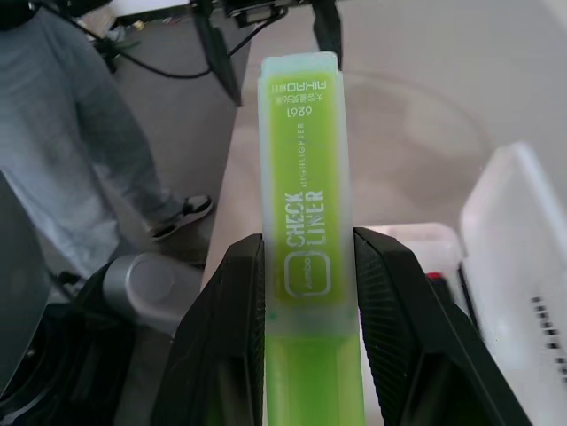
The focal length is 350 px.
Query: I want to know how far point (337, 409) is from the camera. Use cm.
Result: That's 8.7cm.
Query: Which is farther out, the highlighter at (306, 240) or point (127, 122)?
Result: Point (127, 122) is farther.
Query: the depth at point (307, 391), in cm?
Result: Looks like 8.7cm.
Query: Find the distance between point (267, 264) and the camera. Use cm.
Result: Close to 9.1cm.
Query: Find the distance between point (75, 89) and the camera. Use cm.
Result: Its depth is about 70.8cm.
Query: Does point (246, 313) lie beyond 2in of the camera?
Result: yep
